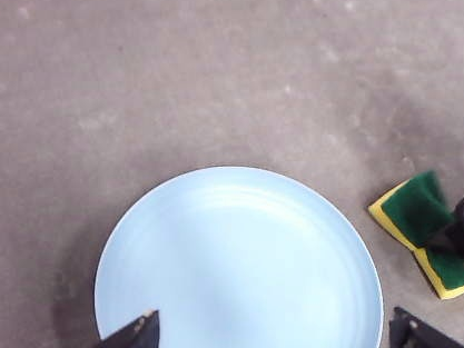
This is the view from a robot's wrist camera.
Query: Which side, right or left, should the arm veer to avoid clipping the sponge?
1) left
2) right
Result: 1)
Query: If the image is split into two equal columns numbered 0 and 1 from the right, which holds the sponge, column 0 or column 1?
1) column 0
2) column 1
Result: 1)
